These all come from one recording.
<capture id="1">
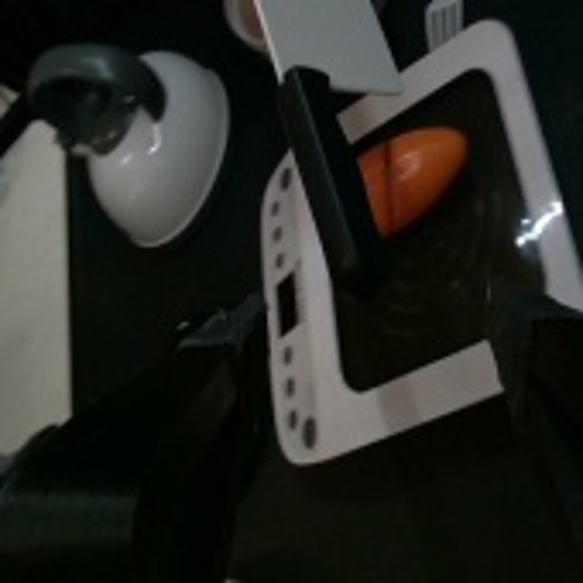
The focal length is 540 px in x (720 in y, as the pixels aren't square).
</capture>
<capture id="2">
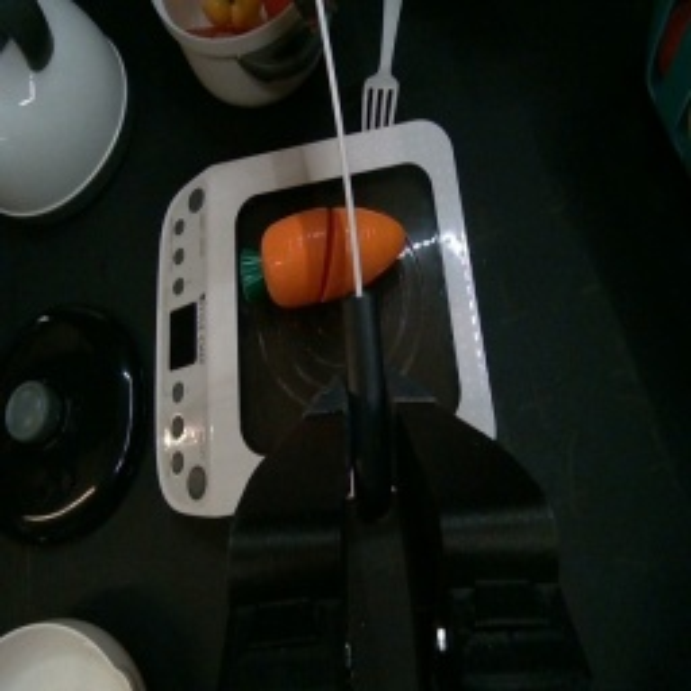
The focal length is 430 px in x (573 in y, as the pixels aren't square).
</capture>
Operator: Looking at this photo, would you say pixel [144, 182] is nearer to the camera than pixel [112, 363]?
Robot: No
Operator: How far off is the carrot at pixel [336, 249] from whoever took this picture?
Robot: Approximately 204mm
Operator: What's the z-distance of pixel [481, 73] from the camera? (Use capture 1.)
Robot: Approximately 275mm
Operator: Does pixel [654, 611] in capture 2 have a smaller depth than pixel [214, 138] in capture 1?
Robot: Yes
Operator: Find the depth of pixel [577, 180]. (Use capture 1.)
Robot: Approximately 246mm
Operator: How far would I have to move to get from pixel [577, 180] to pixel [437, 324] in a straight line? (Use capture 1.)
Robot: Approximately 86mm
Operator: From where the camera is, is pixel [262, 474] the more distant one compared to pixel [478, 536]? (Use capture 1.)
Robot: Yes
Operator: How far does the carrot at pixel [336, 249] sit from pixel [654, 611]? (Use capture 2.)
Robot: Approximately 196mm
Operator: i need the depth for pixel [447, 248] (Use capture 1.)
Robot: Approximately 271mm
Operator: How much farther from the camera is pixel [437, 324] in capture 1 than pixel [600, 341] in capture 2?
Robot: 42mm
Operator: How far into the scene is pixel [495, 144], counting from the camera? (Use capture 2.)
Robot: Approximately 257mm
